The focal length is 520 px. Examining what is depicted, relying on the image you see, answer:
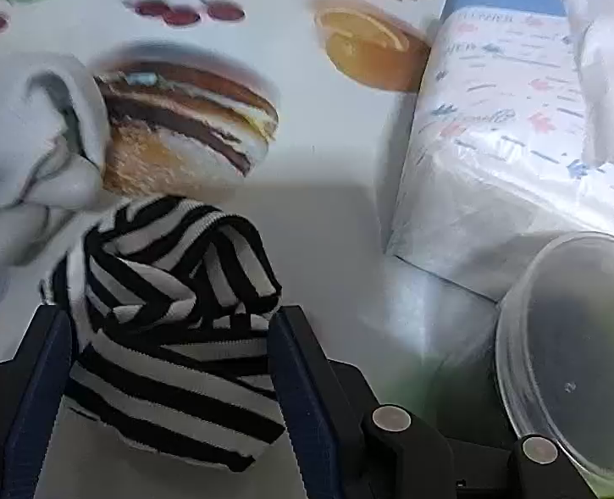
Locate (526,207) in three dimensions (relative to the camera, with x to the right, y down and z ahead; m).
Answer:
(0.066, -0.010, 0.146)

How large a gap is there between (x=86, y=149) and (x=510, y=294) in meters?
0.141

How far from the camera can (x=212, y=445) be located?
11.5 cm

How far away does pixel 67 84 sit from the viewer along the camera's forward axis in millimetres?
153

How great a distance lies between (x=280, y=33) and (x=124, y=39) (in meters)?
0.084

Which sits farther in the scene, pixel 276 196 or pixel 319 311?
pixel 276 196

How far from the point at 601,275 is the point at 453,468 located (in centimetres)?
7.9

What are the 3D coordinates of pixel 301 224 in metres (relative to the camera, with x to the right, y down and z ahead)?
(-0.002, -0.009, 0.194)

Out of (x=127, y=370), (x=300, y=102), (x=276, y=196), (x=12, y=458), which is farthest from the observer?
(x=300, y=102)

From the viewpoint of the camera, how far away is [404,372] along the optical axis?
0.169m

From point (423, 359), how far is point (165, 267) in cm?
9.4

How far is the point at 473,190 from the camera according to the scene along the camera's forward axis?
0.491ft

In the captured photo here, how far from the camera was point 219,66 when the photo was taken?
240 millimetres

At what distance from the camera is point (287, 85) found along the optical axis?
23.9cm

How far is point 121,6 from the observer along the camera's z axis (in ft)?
0.862

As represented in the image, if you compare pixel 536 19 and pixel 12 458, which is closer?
pixel 12 458

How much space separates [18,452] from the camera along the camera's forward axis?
7.1cm

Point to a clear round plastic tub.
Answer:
(600,357)
